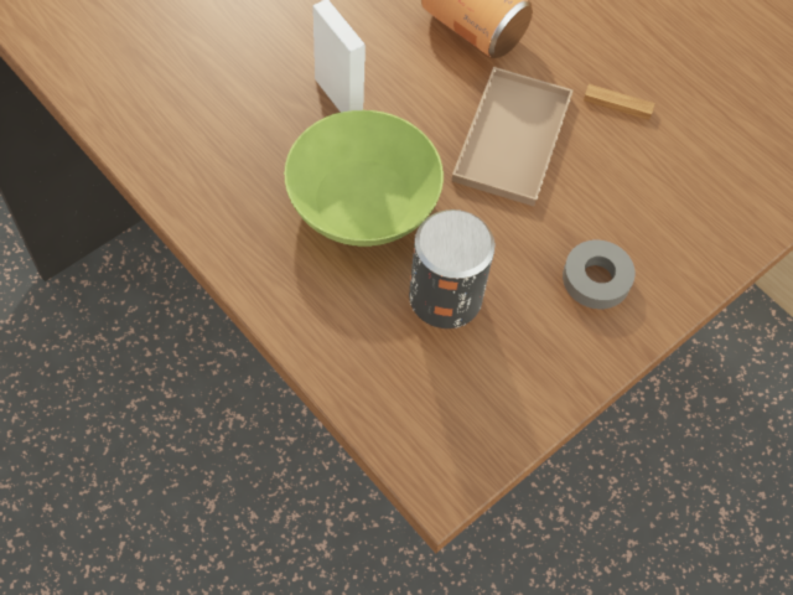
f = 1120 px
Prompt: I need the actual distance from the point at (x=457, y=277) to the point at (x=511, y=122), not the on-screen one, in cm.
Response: 28.9

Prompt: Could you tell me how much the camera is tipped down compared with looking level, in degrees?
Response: 61

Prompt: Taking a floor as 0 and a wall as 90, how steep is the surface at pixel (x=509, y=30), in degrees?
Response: 89

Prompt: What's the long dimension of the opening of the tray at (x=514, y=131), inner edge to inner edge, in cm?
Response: 15.1

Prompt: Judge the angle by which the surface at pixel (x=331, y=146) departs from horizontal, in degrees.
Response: 52

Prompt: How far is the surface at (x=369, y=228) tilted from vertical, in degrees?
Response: 90

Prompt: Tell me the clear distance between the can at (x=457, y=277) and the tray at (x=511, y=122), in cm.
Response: 10.1

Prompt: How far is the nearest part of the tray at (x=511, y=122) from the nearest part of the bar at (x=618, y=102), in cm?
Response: 1.4

